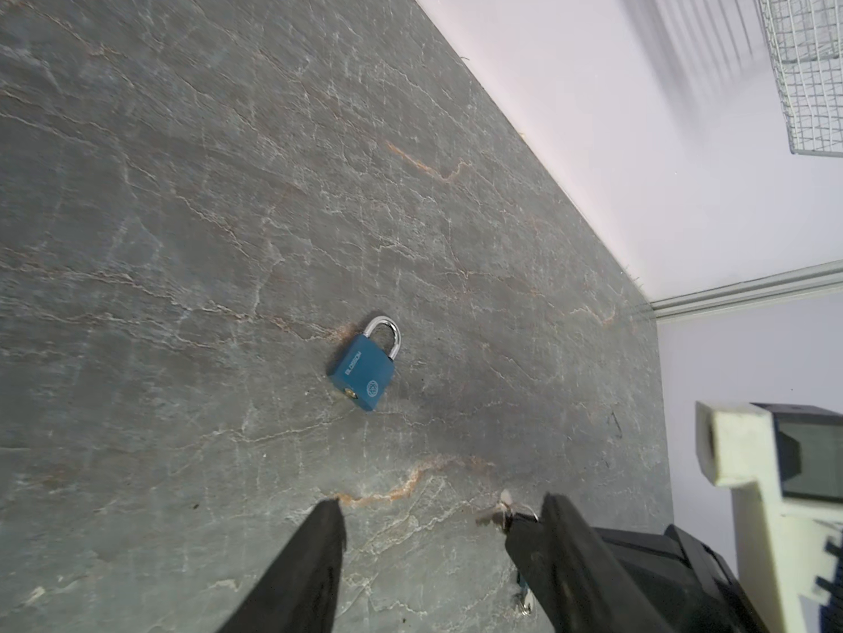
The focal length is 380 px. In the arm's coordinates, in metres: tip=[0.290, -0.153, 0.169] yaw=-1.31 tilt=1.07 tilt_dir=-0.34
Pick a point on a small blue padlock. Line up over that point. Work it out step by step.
Small blue padlock: at (363, 374)
Where the gripper would land: (210, 488)
Offset right in the picture ~ 0.077 m
Offset up in the picture ~ 0.062 m
Picture right, in the arm's axes = (cos(yaw), sin(yaw)) = (cos(-1.31), sin(-1.31)) = (0.258, -0.966)
Picture up, in the arm's axes = (-sin(yaw), cos(yaw)) = (0.966, 0.258)
Move = offset right * picture right + offset up * picture up = 0.077 * (0.258, -0.966) + 0.062 * (0.966, 0.258) = (0.080, -0.058) m
Target = tip + move = (0.290, -0.153) + (0.080, -0.058) = (0.370, -0.211) m
Distance to move = sqrt(0.080**2 + (-0.058)**2) = 0.099 m
Lined up before moving (within 0.02 m)? 0.099 >= 0.02, so no
